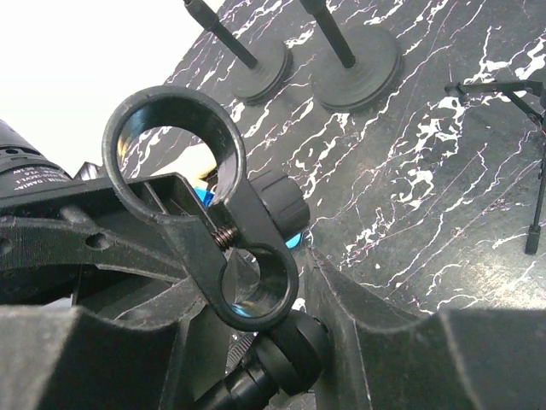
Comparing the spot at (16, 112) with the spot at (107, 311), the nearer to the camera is the spot at (107, 311).
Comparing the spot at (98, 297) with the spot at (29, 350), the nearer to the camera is the spot at (29, 350).
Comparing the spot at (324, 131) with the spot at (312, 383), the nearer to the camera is the spot at (312, 383).
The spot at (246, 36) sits 56.6 cm from the camera.
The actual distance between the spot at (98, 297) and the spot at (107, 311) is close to 1.1 cm.
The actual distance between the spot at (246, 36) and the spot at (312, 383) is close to 58.7 cm.
